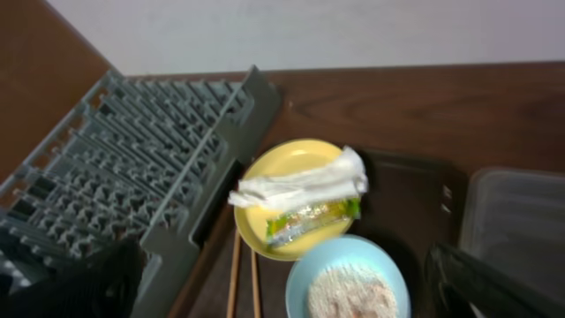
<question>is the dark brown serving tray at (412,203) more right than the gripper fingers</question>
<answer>yes</answer>
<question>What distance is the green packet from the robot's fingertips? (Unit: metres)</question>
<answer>0.285</answer>
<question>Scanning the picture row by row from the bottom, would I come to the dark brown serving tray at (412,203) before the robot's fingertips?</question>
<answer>no</answer>
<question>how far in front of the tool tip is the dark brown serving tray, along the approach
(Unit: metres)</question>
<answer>0.225</answer>
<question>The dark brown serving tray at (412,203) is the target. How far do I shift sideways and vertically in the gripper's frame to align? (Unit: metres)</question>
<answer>0.161 right, 0.125 down</answer>
